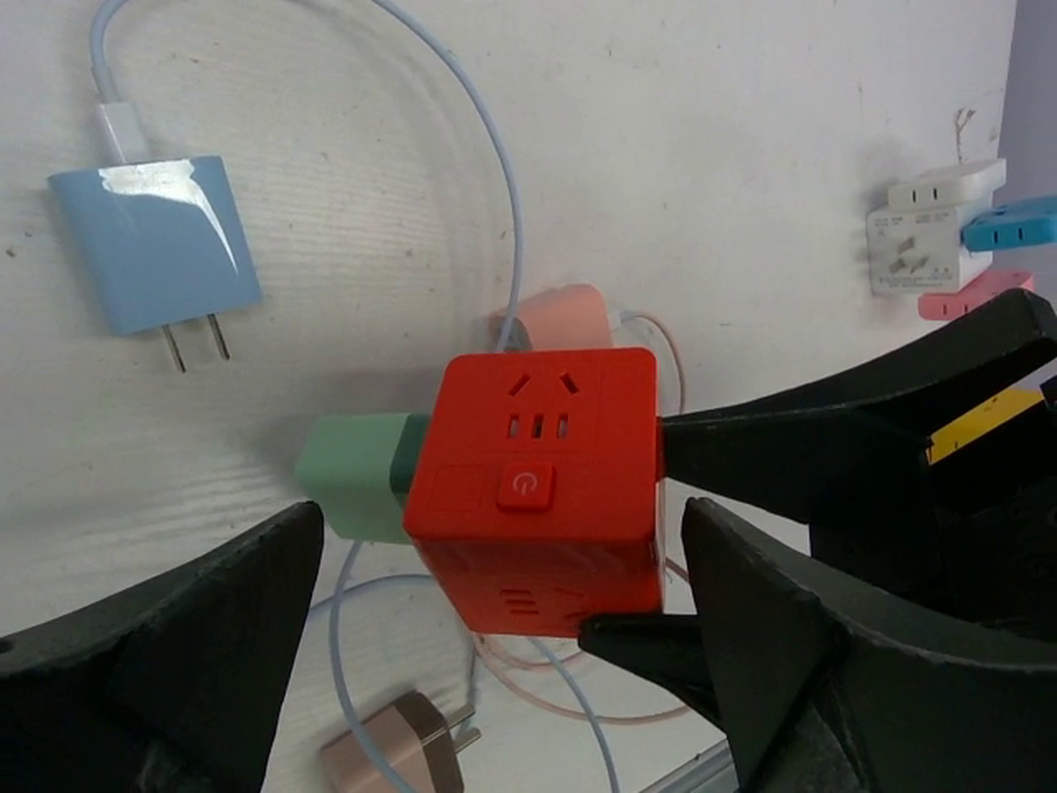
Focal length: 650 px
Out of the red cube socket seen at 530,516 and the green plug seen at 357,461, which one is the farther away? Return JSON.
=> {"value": "green plug"}
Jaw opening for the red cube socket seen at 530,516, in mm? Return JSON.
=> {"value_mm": 58}
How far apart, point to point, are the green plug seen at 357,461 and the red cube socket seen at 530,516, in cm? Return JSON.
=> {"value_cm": 6.0}
